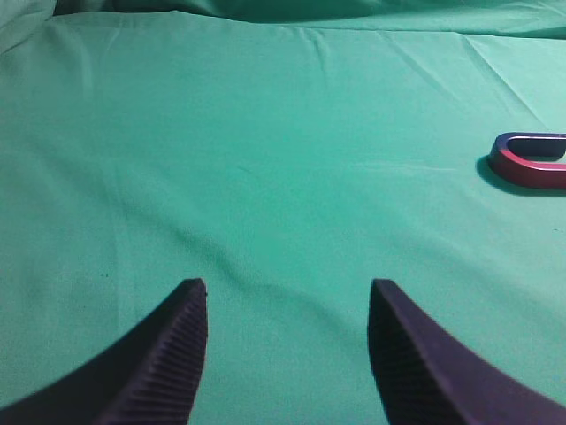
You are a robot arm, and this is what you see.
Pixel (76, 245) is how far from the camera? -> 0.264 metres
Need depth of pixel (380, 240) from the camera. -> 0.283 metres
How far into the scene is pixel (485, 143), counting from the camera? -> 0.381 metres
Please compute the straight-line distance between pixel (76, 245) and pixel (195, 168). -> 0.103 metres
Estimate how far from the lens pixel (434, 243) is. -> 0.283 metres
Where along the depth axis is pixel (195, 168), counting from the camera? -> 0.332 metres
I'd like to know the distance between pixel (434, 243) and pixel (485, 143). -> 0.146 metres
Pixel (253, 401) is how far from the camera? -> 0.200 metres
